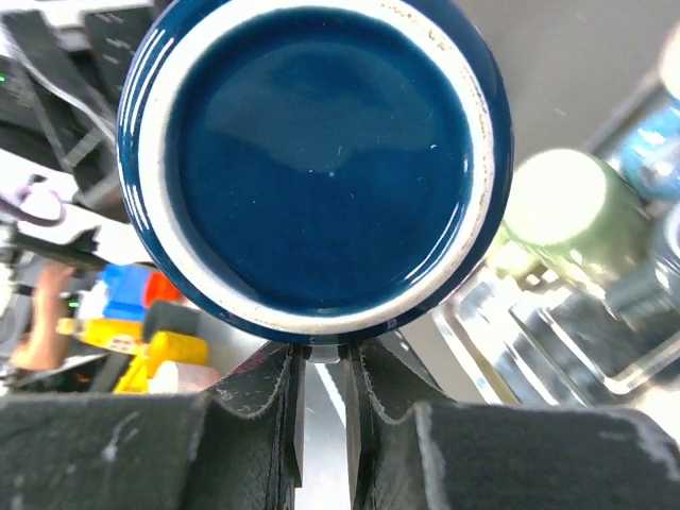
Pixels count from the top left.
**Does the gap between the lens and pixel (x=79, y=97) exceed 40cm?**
No

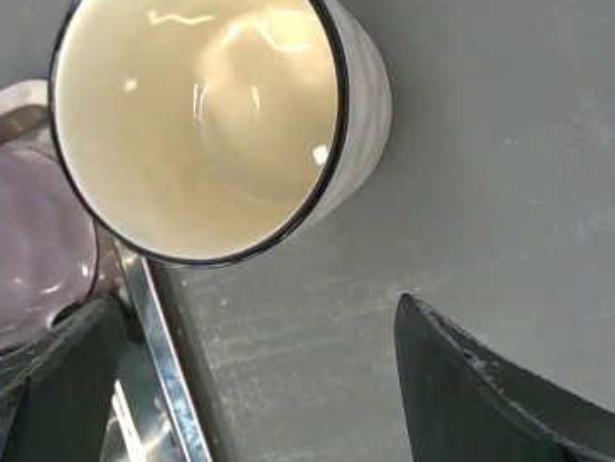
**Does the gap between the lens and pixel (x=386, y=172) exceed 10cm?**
Yes

